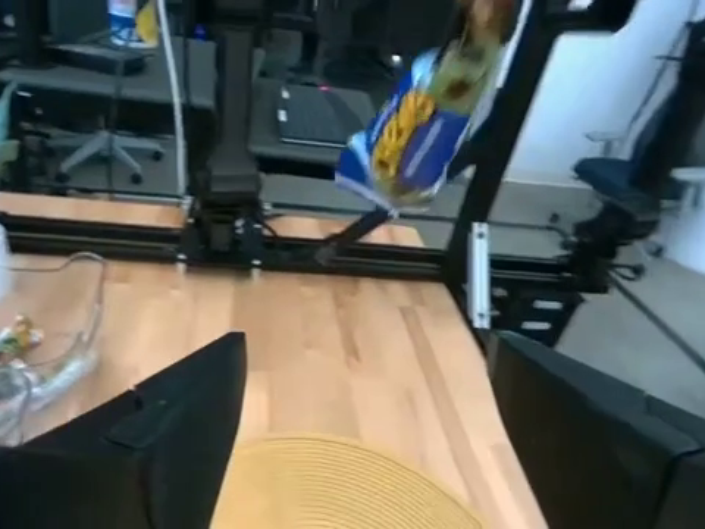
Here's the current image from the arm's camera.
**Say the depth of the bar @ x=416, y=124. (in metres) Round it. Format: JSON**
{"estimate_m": 0.16}

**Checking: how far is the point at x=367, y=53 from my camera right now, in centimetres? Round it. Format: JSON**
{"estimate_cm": 19}

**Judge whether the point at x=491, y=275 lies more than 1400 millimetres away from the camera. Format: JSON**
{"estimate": false}

